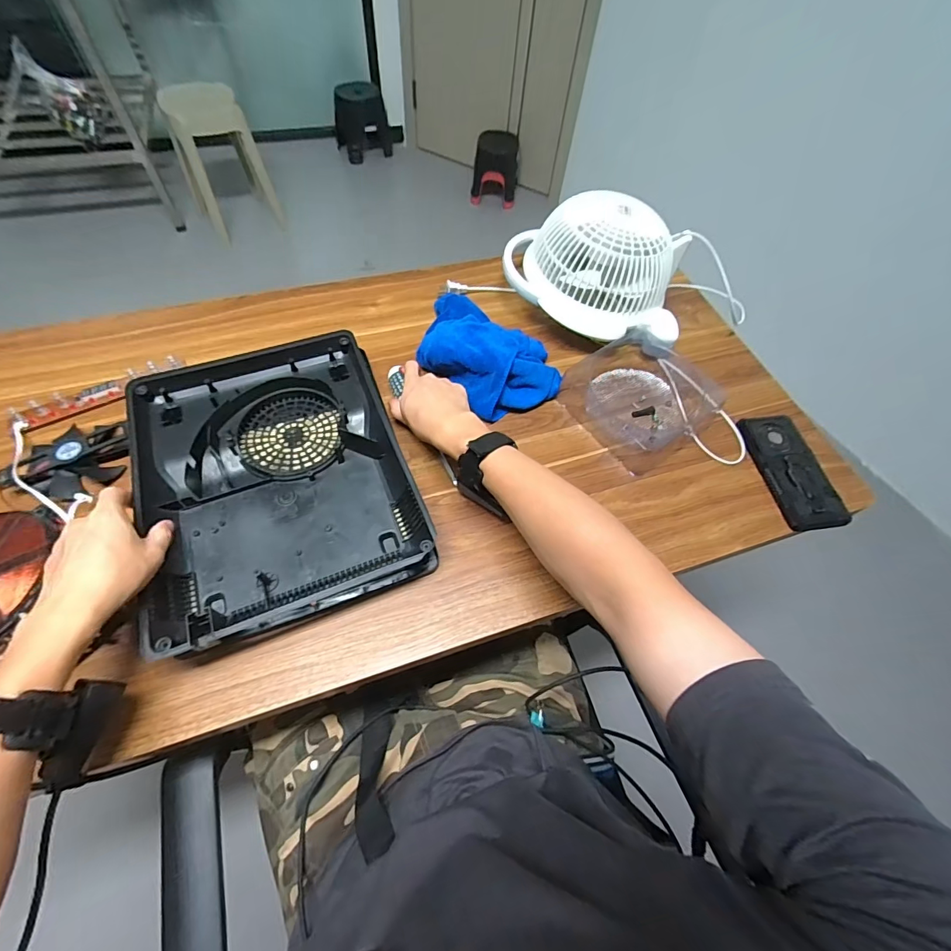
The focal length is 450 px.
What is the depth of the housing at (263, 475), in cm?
51.7
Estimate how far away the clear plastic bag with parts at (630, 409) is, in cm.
63.0
